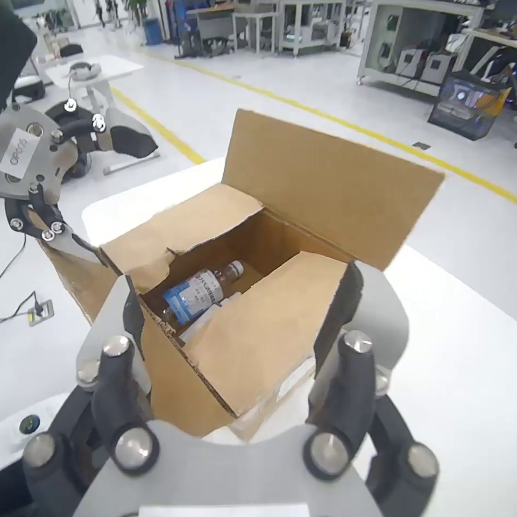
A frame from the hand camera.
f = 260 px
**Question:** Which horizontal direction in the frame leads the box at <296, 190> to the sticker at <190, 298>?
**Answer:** left

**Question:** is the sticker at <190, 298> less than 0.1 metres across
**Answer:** yes

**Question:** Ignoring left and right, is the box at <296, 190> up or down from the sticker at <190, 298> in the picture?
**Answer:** up

